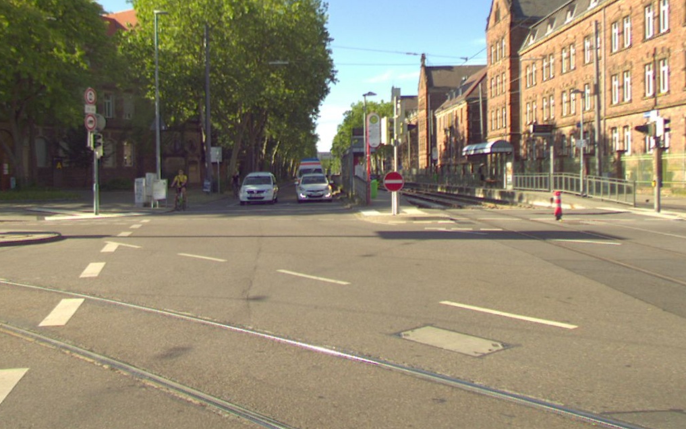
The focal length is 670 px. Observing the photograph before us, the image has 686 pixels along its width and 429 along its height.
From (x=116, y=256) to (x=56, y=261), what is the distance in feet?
3.59

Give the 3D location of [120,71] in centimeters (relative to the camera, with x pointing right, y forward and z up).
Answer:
(-1285, 3721, 796)

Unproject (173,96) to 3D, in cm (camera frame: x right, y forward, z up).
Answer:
(-1088, 4176, 735)

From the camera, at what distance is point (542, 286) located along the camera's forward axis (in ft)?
29.6

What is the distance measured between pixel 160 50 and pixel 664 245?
120 ft

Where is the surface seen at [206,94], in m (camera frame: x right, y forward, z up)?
(-9.07, 43.46, 7.72)

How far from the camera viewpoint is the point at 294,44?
5057 centimetres

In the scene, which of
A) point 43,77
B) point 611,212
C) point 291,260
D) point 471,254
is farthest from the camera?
point 43,77

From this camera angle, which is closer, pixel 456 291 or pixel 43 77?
pixel 456 291

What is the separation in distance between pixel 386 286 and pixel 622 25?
157 feet

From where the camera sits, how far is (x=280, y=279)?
9.46 metres

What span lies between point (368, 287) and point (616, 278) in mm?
3562

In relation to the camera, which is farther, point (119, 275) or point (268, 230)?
point (268, 230)

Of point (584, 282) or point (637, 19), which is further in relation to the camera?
point (637, 19)

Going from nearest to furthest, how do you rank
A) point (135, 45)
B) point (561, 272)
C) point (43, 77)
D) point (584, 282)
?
point (584, 282), point (561, 272), point (43, 77), point (135, 45)

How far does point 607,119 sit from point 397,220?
36.2m

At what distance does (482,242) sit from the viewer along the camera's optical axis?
15.2m

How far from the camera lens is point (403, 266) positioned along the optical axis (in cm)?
1103

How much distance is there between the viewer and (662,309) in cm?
764

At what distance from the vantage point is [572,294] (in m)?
8.48

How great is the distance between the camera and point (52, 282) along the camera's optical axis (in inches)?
368

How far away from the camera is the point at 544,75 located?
221 feet

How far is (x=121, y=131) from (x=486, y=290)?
55836 millimetres
